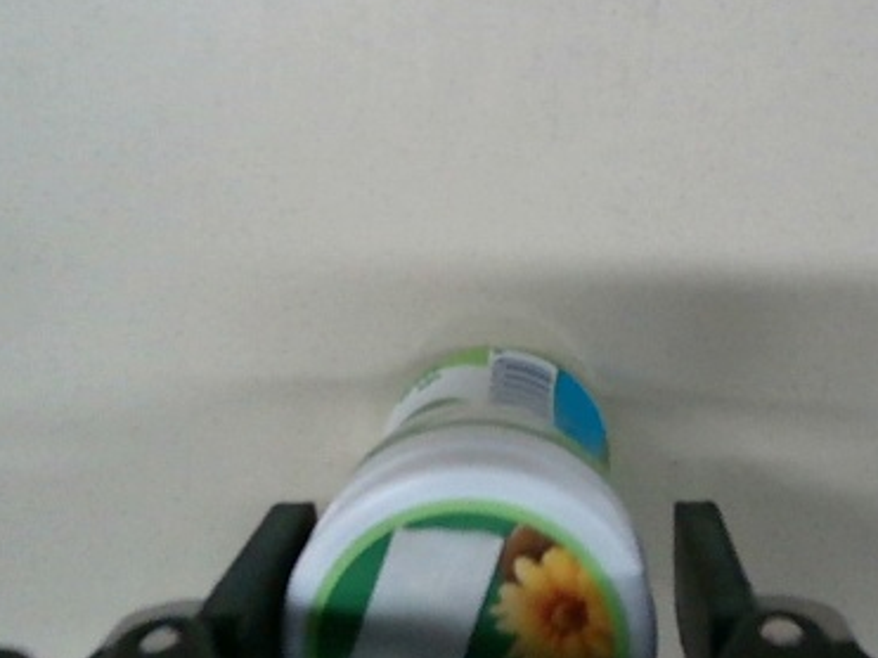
From the hand camera, give the cream tray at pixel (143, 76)'s vertical offset from the gripper centerline. Round it. Write numbers in words.
=> three inches up
Given the gripper's current pointing direction, how far ahead of the fingertips is the cream tray? Round it. Write numbers in words.
=> two inches
Please find the distance between the green gum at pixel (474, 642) and the gripper's fingertips. Round it. Write numbers in words.
=> one inch
Measure the sideways offset of the cream tray from the jaws. Round it. Write numbers in words.
=> three inches to the left
